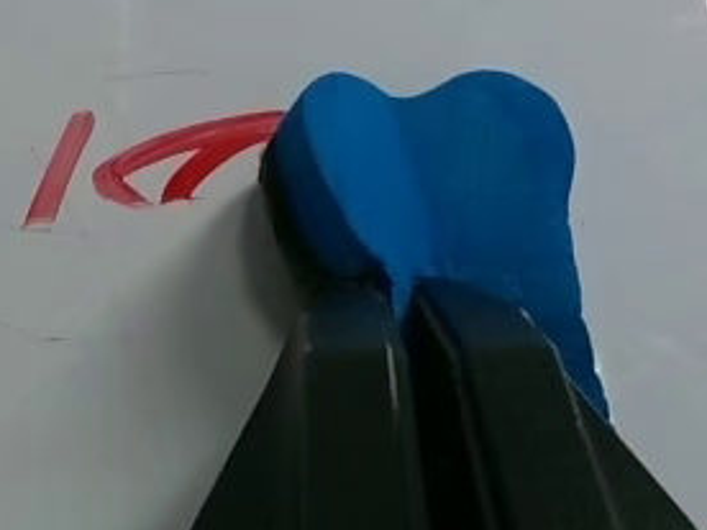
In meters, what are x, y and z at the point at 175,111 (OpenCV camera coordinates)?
(-0.023, -0.020, 0.130)

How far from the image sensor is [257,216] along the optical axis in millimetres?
125

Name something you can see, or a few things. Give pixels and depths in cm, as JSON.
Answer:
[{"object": "red drawings", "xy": [119, 177], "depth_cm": 12.6}, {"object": "eraser", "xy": [439, 183], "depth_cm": 11.3}]

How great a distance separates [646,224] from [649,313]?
12 mm

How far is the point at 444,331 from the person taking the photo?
8.1 cm

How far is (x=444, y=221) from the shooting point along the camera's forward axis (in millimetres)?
111

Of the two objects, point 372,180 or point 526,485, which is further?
point 372,180

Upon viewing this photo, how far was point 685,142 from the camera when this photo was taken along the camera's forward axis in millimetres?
135

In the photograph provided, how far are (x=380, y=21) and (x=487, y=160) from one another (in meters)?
0.033

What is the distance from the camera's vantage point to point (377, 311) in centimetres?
8.7

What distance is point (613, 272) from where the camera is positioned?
0.129 m

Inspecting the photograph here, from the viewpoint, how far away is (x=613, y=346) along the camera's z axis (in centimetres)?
12.5

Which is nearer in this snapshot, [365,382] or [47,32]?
[365,382]

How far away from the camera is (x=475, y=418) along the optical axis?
7.2 cm

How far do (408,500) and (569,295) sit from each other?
4.9cm

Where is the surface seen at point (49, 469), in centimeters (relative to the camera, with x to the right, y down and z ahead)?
(-3.3, 2.3, 11.1)

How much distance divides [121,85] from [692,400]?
0.082 meters
